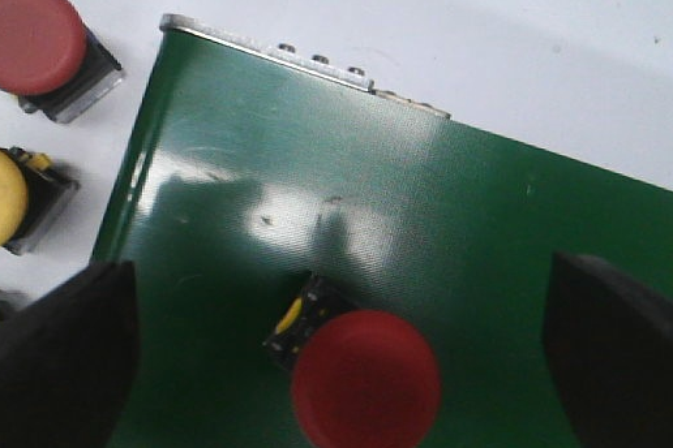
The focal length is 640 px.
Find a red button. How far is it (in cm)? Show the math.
Pixel: (367, 387)
Edge pixels: (312, 443), (420, 334)
Apparent size = √((420 − 312)² + (443 − 334)²) = 153 px
Real size ≈ 3.9 cm
Distance = focal length × real size ÷ apparent size = 640 × 3.9 ÷ 153 = 16.3 cm
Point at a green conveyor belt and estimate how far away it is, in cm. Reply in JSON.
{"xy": [471, 209], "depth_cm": 24.4}
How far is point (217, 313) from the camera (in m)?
0.226
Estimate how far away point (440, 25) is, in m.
0.320
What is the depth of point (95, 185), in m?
0.286
